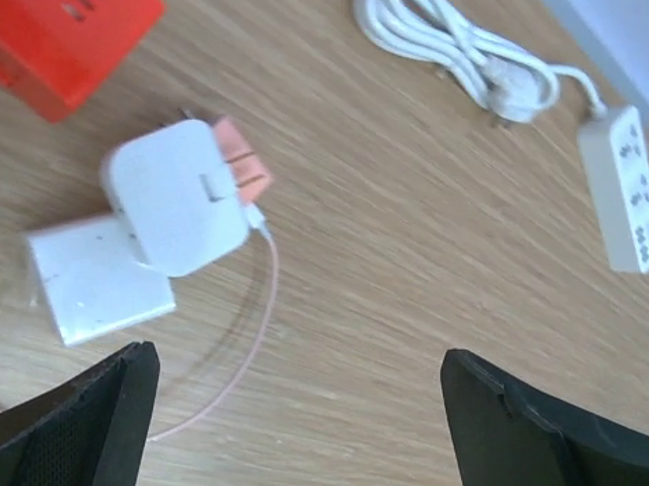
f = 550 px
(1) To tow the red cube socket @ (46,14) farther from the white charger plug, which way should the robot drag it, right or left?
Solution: left
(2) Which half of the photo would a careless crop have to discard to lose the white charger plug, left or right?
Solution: left
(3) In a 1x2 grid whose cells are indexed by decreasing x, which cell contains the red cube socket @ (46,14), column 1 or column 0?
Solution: column 1
